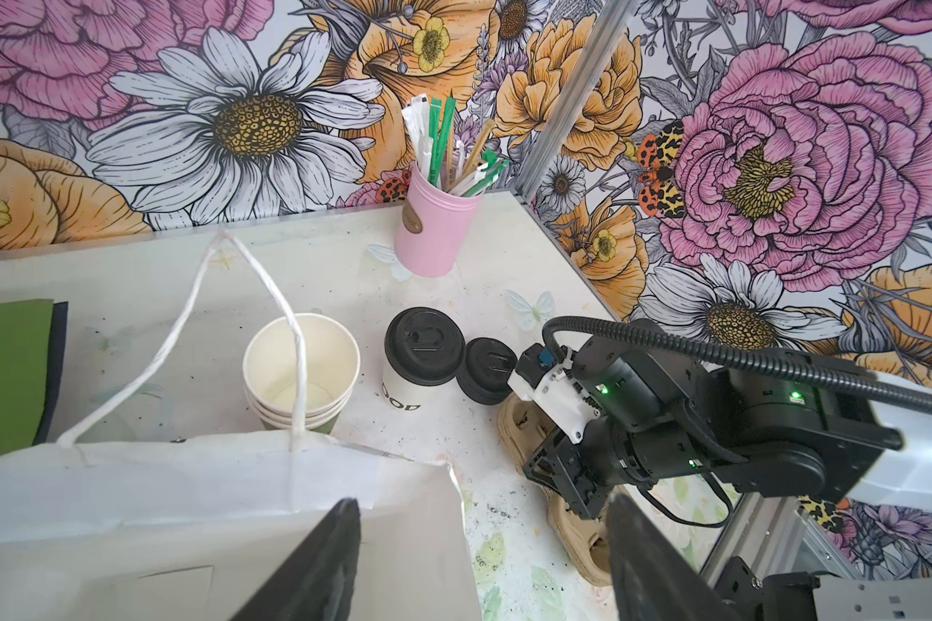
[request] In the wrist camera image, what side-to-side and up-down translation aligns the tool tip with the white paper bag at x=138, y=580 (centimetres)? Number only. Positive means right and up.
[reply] -28.2, -23.1
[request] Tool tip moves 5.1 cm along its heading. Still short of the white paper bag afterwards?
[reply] yes
